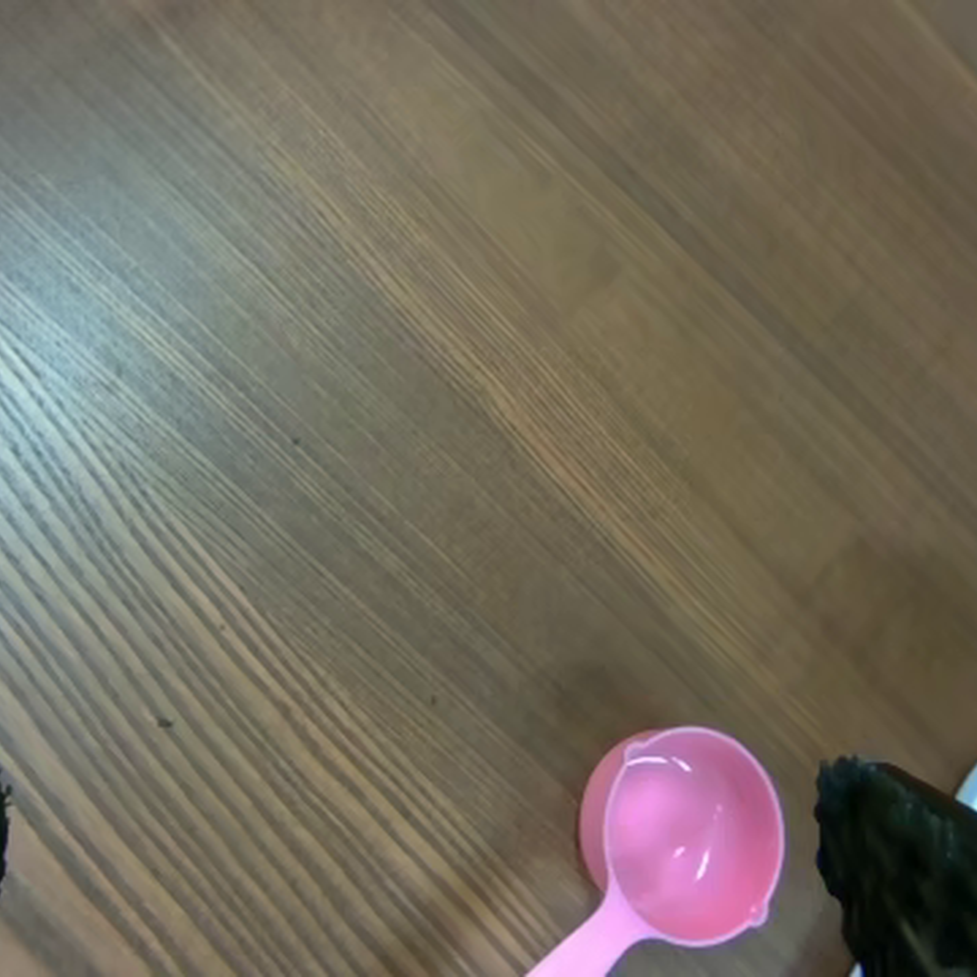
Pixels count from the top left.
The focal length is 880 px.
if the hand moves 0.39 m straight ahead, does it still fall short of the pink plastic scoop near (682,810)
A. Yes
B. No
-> B
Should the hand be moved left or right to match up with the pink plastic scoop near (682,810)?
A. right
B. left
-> A
